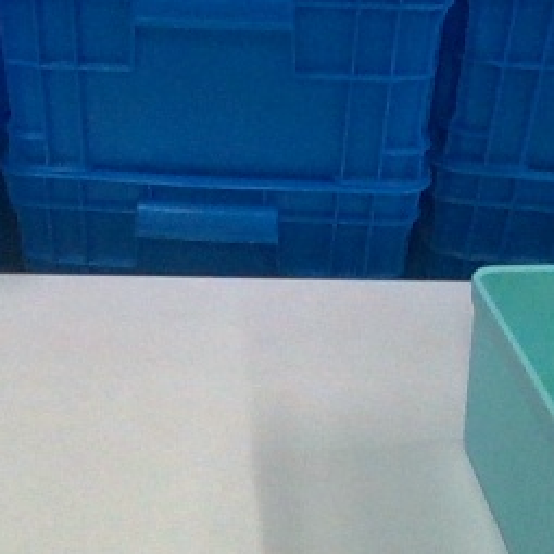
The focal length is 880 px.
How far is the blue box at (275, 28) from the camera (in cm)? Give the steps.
True size ≈ 29.0 cm
Edge pixels: (3, 28), (439, 28)
Apparent size = 439 - 3 = 436 px
Depth = focal length · true size / apparent size = 880 · 29.0 / 436 = 58.5 cm
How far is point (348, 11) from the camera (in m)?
0.566
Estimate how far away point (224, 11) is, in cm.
55.6
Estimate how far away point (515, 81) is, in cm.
62.2
